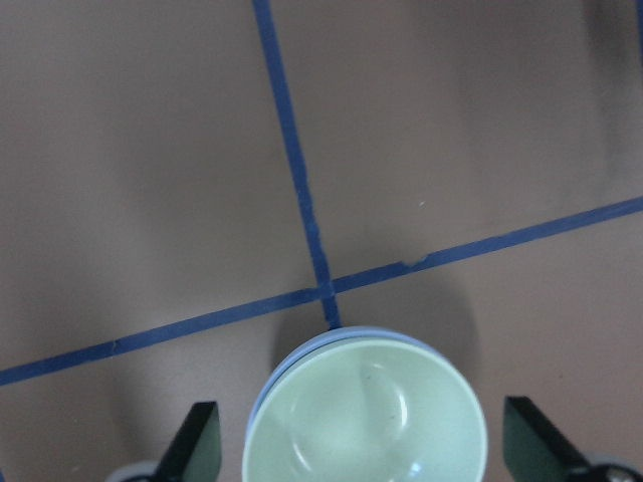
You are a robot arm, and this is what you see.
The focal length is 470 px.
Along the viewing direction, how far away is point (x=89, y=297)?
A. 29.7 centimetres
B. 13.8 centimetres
A
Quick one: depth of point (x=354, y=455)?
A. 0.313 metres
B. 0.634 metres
A
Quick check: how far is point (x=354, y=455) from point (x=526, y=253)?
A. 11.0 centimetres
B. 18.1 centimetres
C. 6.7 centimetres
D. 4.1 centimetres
B
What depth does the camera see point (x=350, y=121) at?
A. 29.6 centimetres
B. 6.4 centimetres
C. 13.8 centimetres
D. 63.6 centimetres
A
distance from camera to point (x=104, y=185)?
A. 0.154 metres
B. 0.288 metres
B
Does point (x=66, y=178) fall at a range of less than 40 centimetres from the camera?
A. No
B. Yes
B
